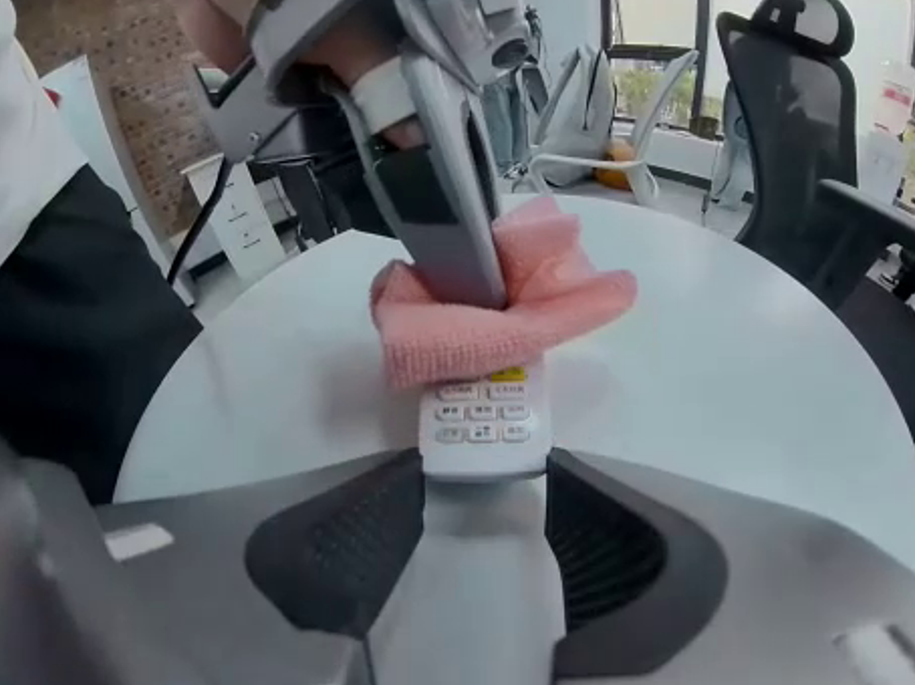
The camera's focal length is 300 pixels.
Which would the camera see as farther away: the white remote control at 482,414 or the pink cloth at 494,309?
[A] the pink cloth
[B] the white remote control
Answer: [A] the pink cloth
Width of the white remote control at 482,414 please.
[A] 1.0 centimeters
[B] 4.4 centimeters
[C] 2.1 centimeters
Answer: [B] 4.4 centimeters
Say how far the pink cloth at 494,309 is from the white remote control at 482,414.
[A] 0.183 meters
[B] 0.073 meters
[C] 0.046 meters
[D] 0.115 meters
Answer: [C] 0.046 meters
